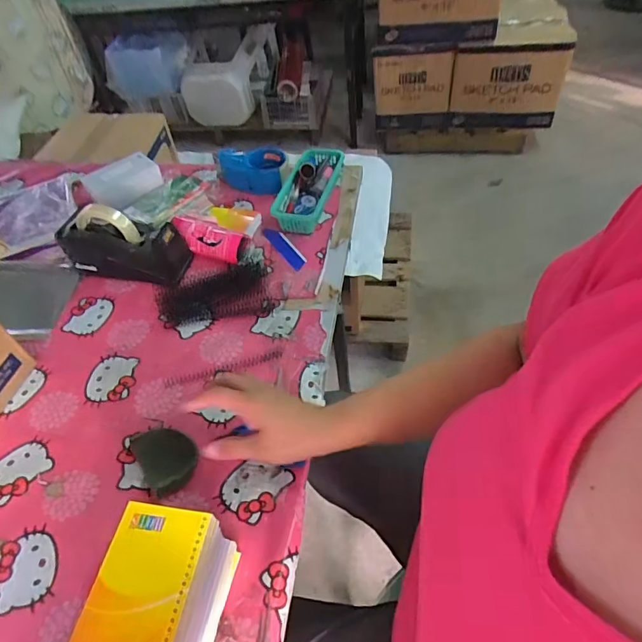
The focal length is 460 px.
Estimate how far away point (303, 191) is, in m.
0.881
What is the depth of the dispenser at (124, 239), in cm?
78.7
